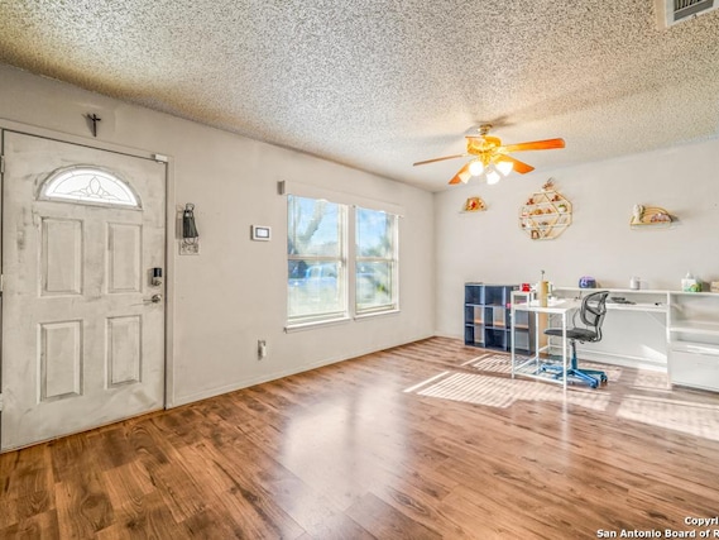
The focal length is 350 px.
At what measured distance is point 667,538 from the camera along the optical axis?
158cm

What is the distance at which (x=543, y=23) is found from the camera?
6.35ft

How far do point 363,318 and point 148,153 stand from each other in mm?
3128

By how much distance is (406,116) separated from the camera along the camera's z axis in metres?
3.16

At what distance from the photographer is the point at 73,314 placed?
2675mm

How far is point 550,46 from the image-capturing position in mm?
2128

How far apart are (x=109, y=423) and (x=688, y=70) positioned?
16.2ft

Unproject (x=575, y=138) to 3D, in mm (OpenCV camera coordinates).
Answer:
(2274, -1380, 3702)

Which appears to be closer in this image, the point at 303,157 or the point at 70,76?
the point at 70,76

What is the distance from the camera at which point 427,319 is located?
20.0ft

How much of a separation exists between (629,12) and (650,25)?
22 centimetres

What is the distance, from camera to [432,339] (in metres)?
5.94

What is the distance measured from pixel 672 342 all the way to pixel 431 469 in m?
3.21

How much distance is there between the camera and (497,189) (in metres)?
5.41

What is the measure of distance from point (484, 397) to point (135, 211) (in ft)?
11.5

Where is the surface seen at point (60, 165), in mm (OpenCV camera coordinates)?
(-2173, -760, 2605)

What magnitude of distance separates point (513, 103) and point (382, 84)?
3.68 feet

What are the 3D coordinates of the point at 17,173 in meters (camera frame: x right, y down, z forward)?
(-2.33, -0.65, 2.44)

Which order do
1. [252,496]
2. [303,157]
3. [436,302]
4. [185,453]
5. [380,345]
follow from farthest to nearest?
[436,302] > [380,345] > [303,157] > [185,453] > [252,496]

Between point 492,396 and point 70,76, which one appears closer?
point 70,76

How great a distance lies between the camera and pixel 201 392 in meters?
3.35

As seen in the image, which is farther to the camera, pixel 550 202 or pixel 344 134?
pixel 550 202

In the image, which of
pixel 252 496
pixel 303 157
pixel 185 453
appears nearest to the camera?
pixel 252 496
